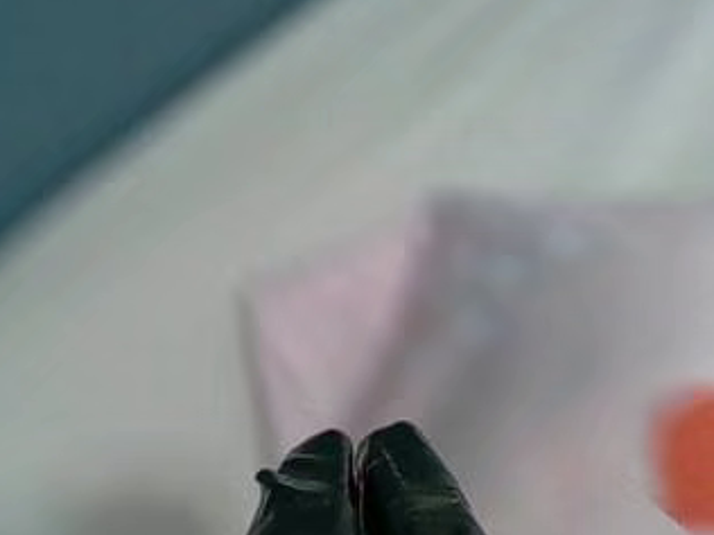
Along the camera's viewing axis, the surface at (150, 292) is 42.7 centimetres out.
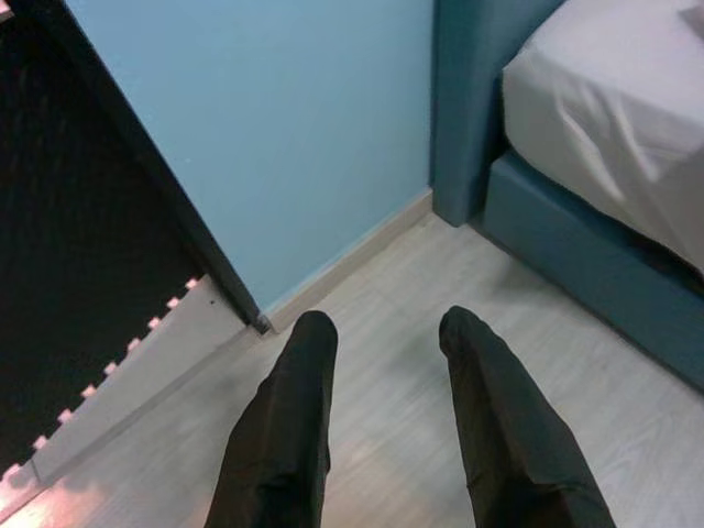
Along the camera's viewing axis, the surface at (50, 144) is 50.4 centimetres out.
